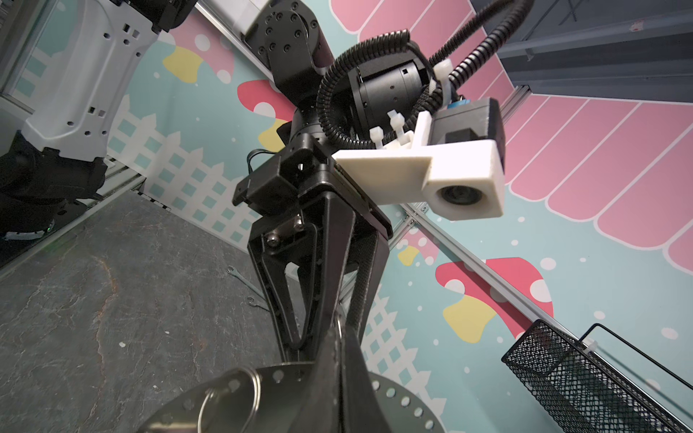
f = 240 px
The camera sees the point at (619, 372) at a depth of 38 cm.
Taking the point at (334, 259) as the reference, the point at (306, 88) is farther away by 8 cm.
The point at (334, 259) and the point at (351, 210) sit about 3 cm from each other.
